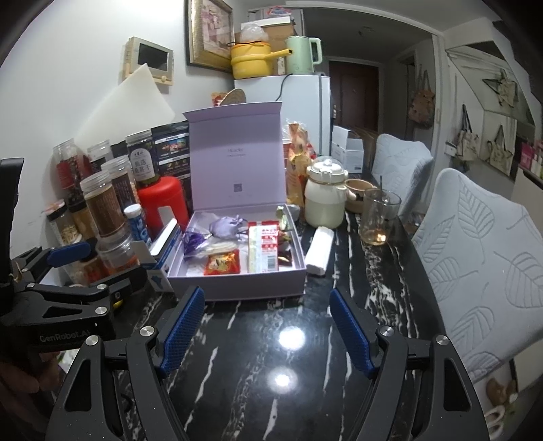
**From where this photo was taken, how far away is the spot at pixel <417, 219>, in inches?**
Somewhere near 57.4 in.

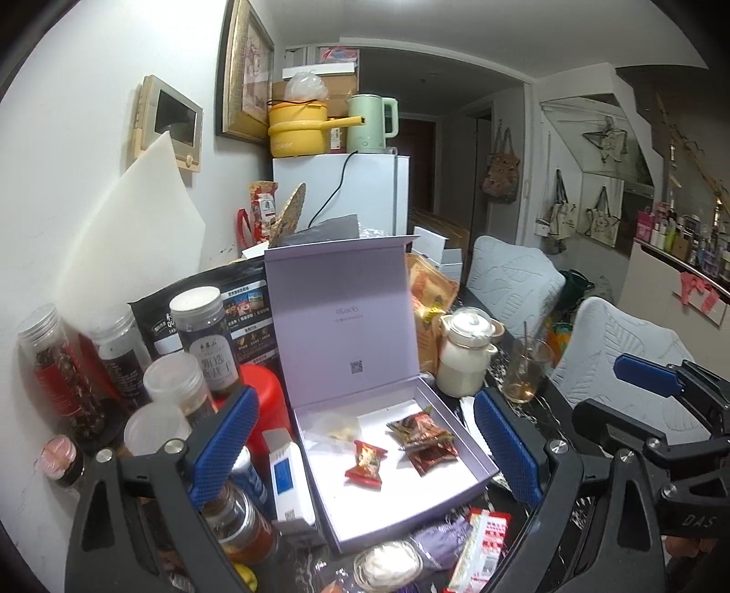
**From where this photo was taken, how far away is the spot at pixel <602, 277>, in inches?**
Somewhere near 64.5 in.

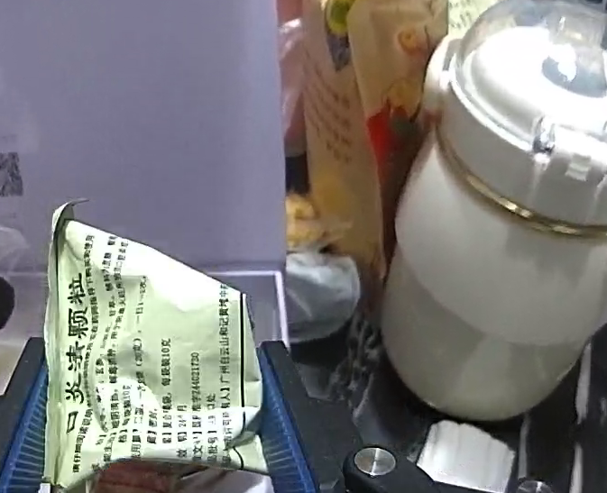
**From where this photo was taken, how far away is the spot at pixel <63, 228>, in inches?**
Somewhere near 4.5 in.

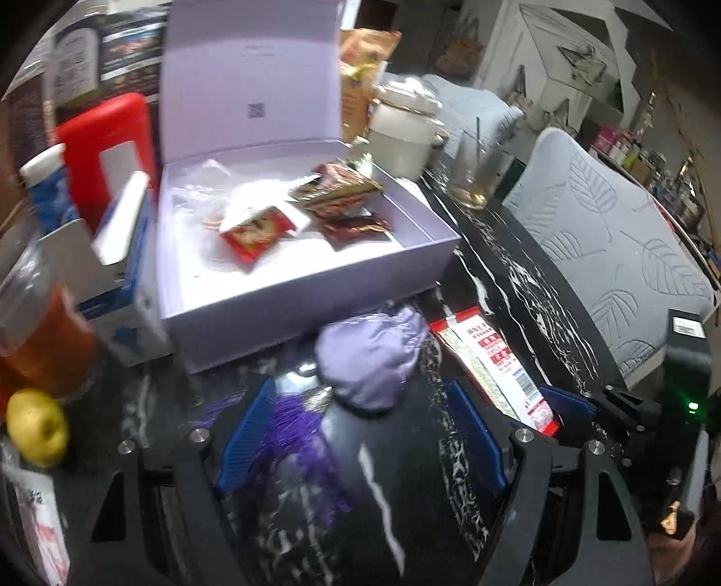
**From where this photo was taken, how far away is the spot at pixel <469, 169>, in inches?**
Somewhere near 13.7 in.

